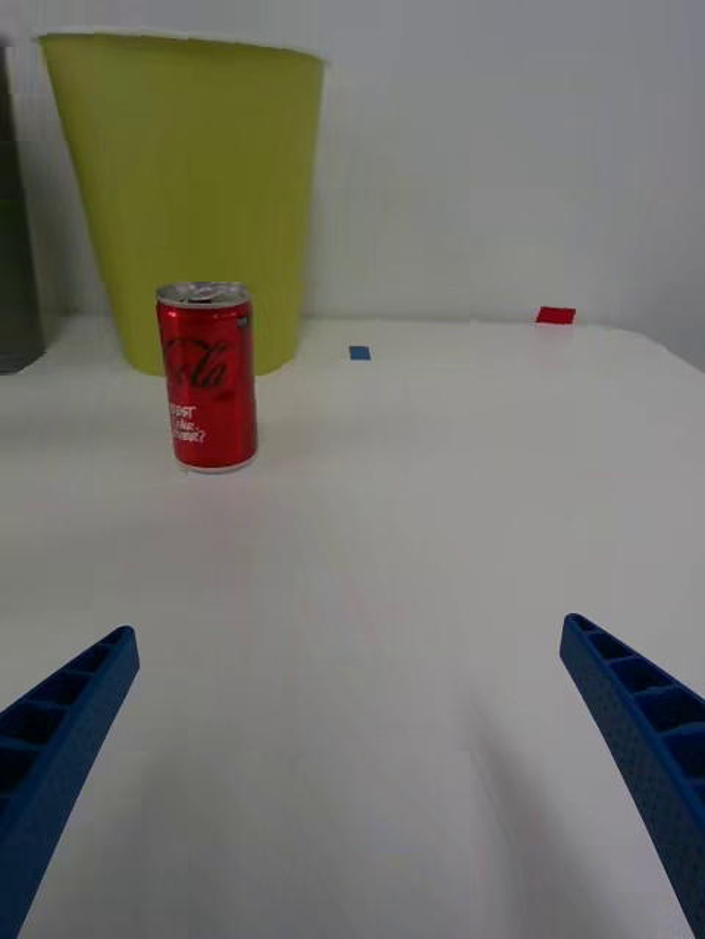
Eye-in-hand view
In the real world, how wide is the red can? Tell me briefly. Around 4.9 cm, I'd say.
Please report the distance between the lens and the red can. Answer in a sentence. I'd estimate 31.8 cm.
What's your best estimate of how long the red can is? Tell me briefly. 10.9 cm, roughly.
